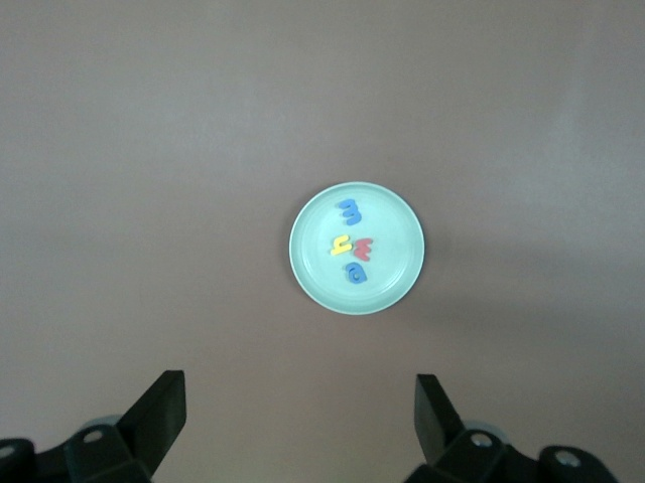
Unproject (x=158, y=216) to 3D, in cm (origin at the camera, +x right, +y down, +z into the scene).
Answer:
(-26.4, -4.6, 61.6)

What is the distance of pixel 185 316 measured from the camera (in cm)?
63.8

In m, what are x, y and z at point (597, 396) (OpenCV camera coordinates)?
(0.433, 0.242, 0.618)

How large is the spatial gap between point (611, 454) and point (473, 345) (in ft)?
0.95

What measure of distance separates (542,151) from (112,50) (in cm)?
65.7

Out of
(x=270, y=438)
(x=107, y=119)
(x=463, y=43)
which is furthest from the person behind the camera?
(x=270, y=438)

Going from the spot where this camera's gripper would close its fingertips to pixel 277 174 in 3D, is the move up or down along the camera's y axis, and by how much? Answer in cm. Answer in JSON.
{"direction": "up", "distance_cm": 17.1}

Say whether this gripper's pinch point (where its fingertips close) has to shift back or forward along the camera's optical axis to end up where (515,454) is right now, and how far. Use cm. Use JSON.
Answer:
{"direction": "back", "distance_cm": 5.8}

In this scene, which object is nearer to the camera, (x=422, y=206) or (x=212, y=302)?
(x=422, y=206)

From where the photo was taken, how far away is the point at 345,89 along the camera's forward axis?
0.57 m

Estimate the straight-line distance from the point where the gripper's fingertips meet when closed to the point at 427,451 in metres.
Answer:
0.06

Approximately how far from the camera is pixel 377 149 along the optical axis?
0.58 m

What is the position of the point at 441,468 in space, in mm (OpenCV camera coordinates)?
(27, 51, 89)

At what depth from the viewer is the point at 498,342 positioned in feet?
2.02

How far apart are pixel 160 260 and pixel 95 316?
0.504 feet

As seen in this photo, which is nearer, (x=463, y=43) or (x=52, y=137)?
(x=463, y=43)

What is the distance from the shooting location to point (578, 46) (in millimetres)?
546

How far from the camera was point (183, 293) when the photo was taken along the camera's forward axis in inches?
24.91

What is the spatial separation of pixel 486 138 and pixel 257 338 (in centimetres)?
47.0

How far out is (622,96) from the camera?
1.811 feet

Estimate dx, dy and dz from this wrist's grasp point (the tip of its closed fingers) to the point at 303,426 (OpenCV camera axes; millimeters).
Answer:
(-26, 242, 490)

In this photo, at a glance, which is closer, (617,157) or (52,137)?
(617,157)

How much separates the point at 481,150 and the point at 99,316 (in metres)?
0.66

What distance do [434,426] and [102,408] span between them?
728 mm

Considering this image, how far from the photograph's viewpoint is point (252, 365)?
644 millimetres

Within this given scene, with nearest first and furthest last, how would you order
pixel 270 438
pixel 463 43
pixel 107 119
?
pixel 463 43, pixel 107 119, pixel 270 438

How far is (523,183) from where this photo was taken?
577mm
